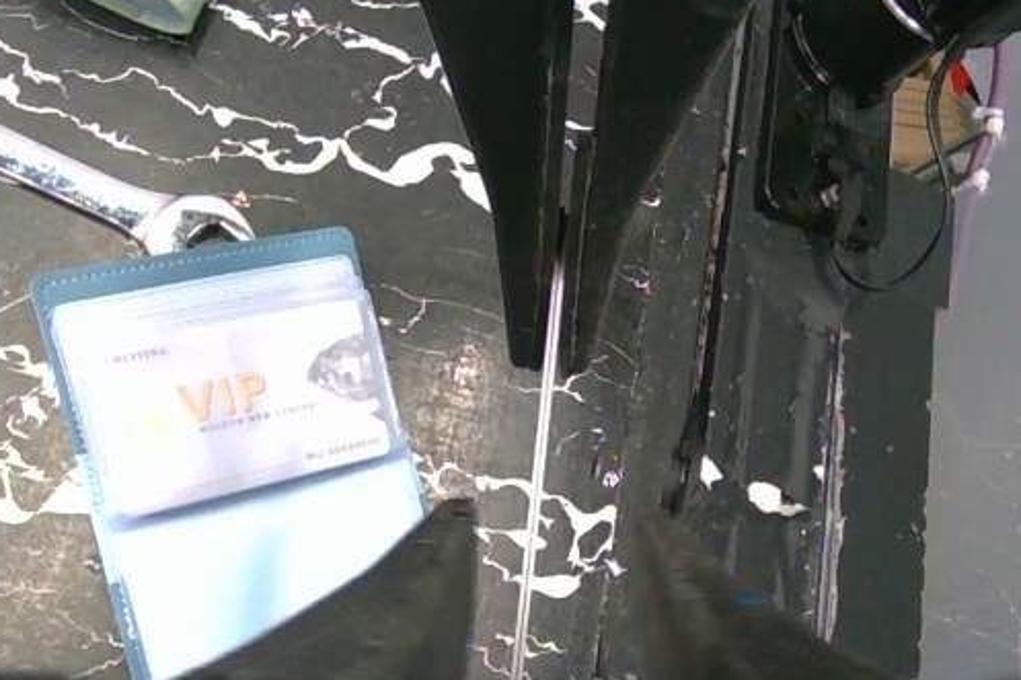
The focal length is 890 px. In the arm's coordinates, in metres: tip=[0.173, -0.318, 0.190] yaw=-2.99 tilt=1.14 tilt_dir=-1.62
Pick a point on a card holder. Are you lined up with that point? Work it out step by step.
Card holder: pixel (227, 559)
Where the gripper would land if it went straight down: (356, 568)
Gap right in the picture ≈ -0.043 m
Gap up in the picture ≈ 0.002 m
Picture right, in the arm's axes = (cos(yaw), sin(yaw)) = (cos(-2.99), sin(-2.99)) = (-0.989, -0.151)
Picture up, in the arm's axes = (-sin(yaw), cos(yaw)) = (0.151, -0.989)
Move = gap right × picture right + gap up × picture up = -0.043 × (-0.989, -0.151) + 0.002 × (0.151, -0.989) = (0.043, 0.005) m
New position = tip + move = (0.173, -0.318) + (0.043, 0.005) = (0.216, -0.313) m
Distance to move = √(0.043² + 0.005²) = 0.043 m
Lined up (within 0.02 m)? 0.043 ≥ 0.02, so no
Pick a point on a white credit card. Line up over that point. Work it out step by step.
White credit card: pixel (227, 405)
Where the gripper would land if it went straight down: (356, 568)
Gap right in the picture ≈ -0.047 m
Gap up in the picture ≈ 0.050 m
Picture right, in the arm's axes = (cos(yaw), sin(yaw)) = (cos(-2.99), sin(-2.99)) = (-0.989, -0.151)
Picture up, in the arm's axes = (-sin(yaw), cos(yaw)) = (0.151, -0.989)
Move = gap right × picture right + gap up × picture up = -0.047 × (-0.989, -0.151) + 0.050 × (0.151, -0.989) = (0.054, -0.042) m
New position = tip + move = (0.173, -0.318) + (0.054, -0.042) = (0.227, -0.360) m
Distance to move = √(0.054² + (-0.042)²) = 0.068 m
Lined up to begin with (within 0.02 m)? 0.068 ≥ 0.02, so no
